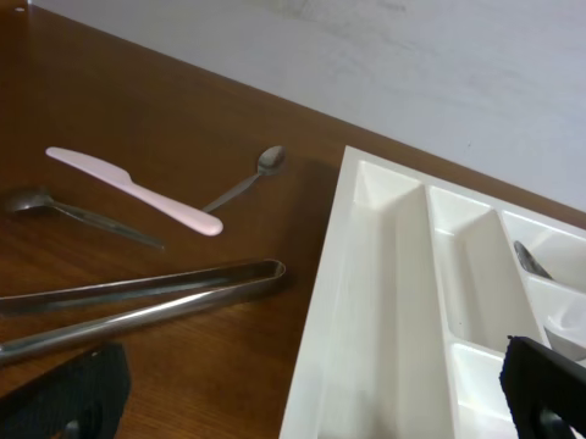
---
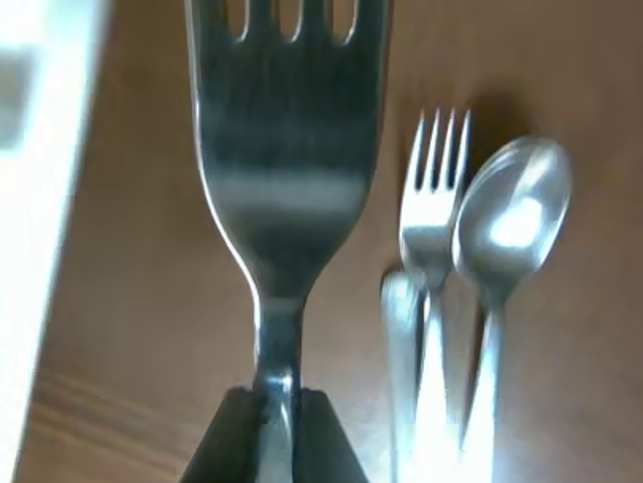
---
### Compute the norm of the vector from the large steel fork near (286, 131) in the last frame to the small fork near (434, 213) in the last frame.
About 14.6 cm

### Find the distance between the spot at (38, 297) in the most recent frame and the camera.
About 22.3 cm

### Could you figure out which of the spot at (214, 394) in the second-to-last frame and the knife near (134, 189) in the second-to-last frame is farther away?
The knife near (134, 189) in the second-to-last frame

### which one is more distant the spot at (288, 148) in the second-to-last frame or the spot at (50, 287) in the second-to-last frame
The spot at (288, 148) in the second-to-last frame

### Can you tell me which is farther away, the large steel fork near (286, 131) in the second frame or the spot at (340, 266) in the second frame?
The spot at (340, 266) in the second frame

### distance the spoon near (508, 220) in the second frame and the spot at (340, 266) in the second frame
About 7.1 cm

